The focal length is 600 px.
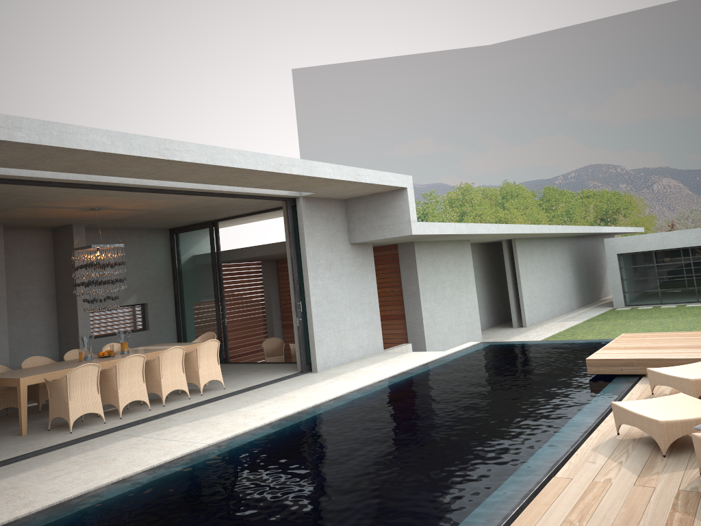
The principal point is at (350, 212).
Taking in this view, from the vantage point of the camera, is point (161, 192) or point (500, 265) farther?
point (500, 265)

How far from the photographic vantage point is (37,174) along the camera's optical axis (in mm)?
7322

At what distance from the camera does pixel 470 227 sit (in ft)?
45.6

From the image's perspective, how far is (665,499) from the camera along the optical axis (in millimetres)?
4061

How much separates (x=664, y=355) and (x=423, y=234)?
16.7 feet

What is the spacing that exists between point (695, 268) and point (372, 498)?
22167 millimetres

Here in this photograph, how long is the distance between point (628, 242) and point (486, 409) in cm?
1941

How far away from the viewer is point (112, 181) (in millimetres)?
8156

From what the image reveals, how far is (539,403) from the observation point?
23.2 feet

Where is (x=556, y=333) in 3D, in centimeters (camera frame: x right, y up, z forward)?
(611, -358, 1792)

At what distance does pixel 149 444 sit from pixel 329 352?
480cm

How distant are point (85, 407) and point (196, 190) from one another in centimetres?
347

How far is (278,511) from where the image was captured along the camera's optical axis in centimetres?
459

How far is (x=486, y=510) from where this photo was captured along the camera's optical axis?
4211 mm

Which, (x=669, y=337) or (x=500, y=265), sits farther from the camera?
(x=500, y=265)

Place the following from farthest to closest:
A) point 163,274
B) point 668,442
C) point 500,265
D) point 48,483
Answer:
point 500,265 > point 163,274 > point 48,483 > point 668,442

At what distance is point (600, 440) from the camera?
215 inches

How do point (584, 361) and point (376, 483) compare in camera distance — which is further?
point (584, 361)

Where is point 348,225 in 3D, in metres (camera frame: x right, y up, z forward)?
(-0.04, -0.28, 12.50)

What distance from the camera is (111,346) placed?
1605 inches

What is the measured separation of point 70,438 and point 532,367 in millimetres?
6624

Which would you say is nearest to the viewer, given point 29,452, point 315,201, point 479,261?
point 29,452

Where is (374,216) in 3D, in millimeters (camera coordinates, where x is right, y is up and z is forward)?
(474, -92, 12146)
